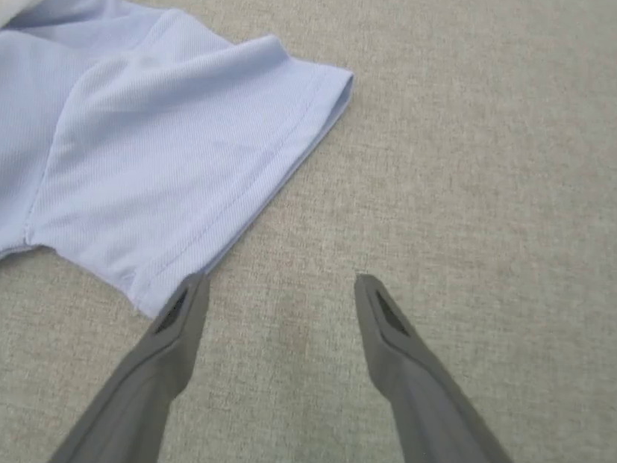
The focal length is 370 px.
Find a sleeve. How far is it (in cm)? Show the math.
Location: (199, 113)
Opposite edges: (72, 261), (259, 38)
Size in the image = sqrt((259 - 72)**2 + (261 - 38)**2) = 291 px
Physical size ~ 14.1 cm
Distance = focal length * physical size / size in the image = 370 * 14.1 / 291 = 17.9 cm
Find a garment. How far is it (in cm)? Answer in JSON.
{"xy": [103, 140], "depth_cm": 16.6}
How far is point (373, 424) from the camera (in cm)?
13.5
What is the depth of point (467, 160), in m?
0.18
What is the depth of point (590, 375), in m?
0.14
